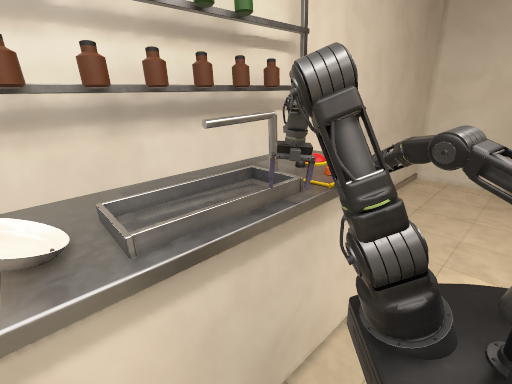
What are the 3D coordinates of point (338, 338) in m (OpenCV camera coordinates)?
(0.448, 0.795, 1.405)

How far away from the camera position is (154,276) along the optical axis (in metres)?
0.576

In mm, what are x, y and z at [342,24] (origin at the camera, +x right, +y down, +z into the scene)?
(669, -1296, 2002)

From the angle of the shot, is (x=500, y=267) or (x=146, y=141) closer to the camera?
(x=146, y=141)

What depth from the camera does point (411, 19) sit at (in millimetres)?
2756

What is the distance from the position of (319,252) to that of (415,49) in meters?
3.085

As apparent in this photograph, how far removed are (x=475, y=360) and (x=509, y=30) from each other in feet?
13.403

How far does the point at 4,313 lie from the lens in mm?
455

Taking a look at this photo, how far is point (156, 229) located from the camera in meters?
0.634

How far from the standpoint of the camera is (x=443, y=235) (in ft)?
7.786

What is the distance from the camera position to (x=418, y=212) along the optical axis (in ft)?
9.359

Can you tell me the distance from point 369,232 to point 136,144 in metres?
1.112

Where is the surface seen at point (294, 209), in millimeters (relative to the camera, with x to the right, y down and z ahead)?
(129, 59, 868)

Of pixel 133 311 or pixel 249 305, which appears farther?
pixel 249 305

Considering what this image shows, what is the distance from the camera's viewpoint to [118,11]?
103.8 cm

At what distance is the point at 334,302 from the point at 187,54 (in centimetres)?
146.8

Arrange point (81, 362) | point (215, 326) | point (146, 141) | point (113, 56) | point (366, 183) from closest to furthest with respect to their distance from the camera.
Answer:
point (366, 183) → point (81, 362) → point (215, 326) → point (113, 56) → point (146, 141)

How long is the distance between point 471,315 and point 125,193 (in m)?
1.125

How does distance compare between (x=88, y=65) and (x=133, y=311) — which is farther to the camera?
(x=88, y=65)

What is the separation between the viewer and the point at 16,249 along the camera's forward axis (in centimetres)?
63.2

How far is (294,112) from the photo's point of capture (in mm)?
747

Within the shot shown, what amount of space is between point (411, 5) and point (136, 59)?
9.759ft

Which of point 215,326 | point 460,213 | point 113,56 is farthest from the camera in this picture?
point 460,213
